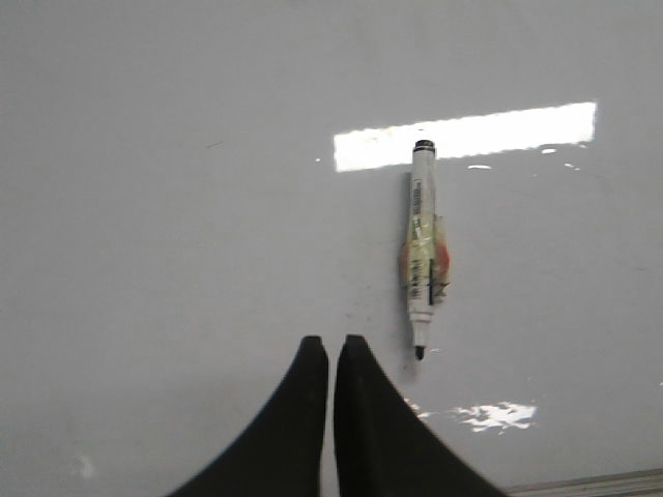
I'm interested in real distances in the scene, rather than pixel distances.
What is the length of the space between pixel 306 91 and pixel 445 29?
0.372 feet

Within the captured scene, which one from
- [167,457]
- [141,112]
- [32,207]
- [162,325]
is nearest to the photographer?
[167,457]

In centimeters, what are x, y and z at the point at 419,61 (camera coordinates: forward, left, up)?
(36.9, -6.2, 11.9)

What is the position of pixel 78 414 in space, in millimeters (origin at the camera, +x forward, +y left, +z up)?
(297, 146, -108)

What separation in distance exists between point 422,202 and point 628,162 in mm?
150

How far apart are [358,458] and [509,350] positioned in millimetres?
258

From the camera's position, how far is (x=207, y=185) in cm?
34.1

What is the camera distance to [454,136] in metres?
0.351

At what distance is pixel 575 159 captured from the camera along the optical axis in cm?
34.4

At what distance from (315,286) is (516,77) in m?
0.206

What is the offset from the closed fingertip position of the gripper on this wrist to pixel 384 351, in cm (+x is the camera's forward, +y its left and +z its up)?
(19.1, -3.2, -4.2)

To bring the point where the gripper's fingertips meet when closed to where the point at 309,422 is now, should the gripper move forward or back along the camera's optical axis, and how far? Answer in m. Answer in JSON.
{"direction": "back", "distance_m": 0.038}

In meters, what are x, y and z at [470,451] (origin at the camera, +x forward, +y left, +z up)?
(0.290, -0.078, -0.126)

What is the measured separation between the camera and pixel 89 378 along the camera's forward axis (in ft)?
0.994

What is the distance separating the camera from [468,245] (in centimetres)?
32.8

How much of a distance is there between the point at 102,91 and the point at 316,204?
175 millimetres

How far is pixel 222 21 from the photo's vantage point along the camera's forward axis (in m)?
0.381

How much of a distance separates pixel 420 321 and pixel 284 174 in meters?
0.132

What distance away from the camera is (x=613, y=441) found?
0.292 metres

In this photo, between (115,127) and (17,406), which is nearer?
(17,406)

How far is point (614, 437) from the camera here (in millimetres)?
292

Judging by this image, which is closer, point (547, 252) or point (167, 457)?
point (167, 457)

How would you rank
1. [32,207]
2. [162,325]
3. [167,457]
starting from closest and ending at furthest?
1. [167,457]
2. [162,325]
3. [32,207]

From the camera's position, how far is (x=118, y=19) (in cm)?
38.3

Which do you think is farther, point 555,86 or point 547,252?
point 555,86

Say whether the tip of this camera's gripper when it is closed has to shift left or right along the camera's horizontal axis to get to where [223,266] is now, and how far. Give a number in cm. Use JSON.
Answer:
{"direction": "left", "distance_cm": 6.9}

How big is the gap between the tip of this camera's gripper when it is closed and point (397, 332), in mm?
201
